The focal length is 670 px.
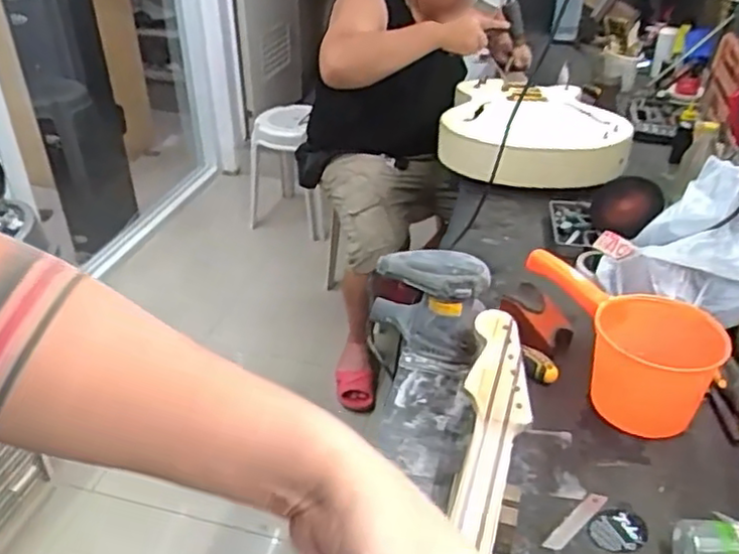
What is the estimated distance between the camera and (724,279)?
96.1cm

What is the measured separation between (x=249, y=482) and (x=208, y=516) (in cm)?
141.0

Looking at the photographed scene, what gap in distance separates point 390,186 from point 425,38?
408mm

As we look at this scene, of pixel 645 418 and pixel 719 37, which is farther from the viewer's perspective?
pixel 719 37

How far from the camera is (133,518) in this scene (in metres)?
1.67

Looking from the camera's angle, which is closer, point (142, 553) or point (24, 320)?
point (24, 320)

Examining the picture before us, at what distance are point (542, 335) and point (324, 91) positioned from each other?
1.13m

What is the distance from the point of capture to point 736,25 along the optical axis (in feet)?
5.30

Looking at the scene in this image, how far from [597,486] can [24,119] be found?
236.3 centimetres

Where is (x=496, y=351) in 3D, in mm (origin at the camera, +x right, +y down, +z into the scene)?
(155, 90, 821)

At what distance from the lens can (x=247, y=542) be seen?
161.7 centimetres

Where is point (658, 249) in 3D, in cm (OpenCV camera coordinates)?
(41.9, -4.0, 97.5)

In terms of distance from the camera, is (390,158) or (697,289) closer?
(697,289)

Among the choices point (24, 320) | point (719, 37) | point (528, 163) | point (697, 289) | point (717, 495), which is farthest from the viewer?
point (719, 37)

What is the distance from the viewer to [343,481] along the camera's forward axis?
0.34 m

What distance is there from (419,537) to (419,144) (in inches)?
61.97

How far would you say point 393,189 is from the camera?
181.8 cm

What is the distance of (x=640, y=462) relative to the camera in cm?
81.0

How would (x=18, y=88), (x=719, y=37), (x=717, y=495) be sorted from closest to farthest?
(x=717, y=495) < (x=719, y=37) < (x=18, y=88)

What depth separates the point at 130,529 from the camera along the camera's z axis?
1.66 meters

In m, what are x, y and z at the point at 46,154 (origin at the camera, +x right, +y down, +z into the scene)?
(-1.207, -0.459, 2.521)

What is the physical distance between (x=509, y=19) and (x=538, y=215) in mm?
575

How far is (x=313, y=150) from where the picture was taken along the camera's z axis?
1.94 metres
